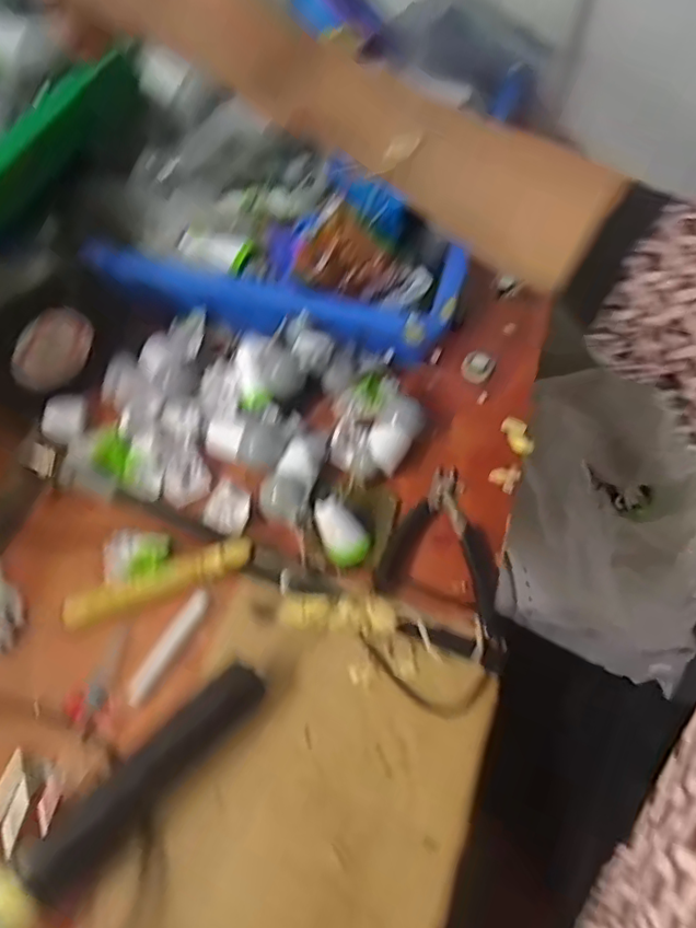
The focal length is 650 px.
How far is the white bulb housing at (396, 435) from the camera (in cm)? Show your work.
Edges: (416, 399), (374, 466)
True span ≈ 6.1 cm
Span in the image = sqrt((416 - 374)^2 + (466 - 399)^2) = 79 px
Depth = focal length * true span / span in the image = 650 * 6.1 / 79 = 50.2 cm
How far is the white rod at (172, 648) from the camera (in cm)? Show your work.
Edges: (207, 591), (128, 705)
True span ≈ 9.6 cm
Span in the image = sqrt((207 - 128)^2 + (705 - 591)^2) = 139 px
Depth = focal length * true span / span in the image = 650 * 9.6 / 139 = 44.9 cm
